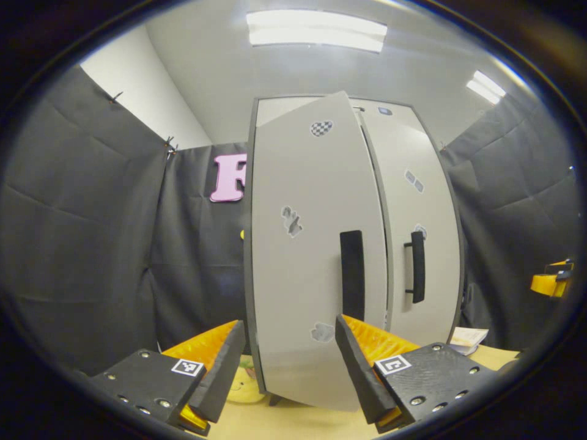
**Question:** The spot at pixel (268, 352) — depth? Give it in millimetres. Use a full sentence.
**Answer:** The estimated depth of the spot at pixel (268, 352) from the camera is 360 millimetres.

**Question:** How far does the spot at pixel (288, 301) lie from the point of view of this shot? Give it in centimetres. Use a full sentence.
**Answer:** The camera is separated from the spot at pixel (288, 301) by 37.3 centimetres.

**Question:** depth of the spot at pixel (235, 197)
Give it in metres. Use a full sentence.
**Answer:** Relative to the camera, the spot at pixel (235, 197) sits at a depth of 1.115 metres.

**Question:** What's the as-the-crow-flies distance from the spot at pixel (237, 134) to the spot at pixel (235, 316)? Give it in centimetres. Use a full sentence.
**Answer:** The distance of the spot at pixel (237, 134) from the spot at pixel (235, 316) is about 294.3 centimetres.

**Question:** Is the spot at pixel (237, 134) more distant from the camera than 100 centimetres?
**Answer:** Yes

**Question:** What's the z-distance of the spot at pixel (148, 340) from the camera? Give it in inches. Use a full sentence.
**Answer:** Seen from the camera, the spot at pixel (148, 340) lies at a depth of 24.6 inches.

